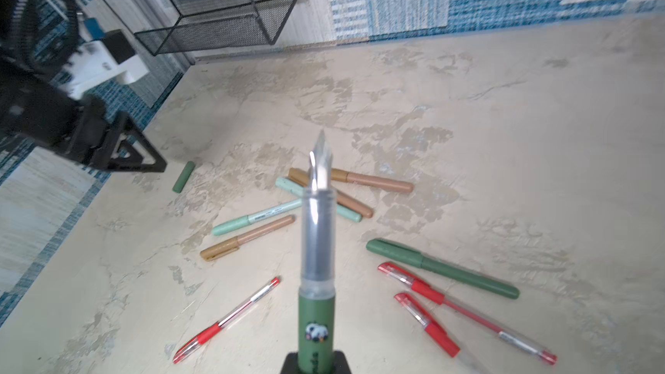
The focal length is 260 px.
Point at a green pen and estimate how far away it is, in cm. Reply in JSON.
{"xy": [384, 247], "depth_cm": 27.8}
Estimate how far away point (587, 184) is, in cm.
25.0
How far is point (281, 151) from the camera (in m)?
0.411
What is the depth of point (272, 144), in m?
0.426
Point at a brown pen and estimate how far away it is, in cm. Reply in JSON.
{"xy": [224, 247], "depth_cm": 35.0}
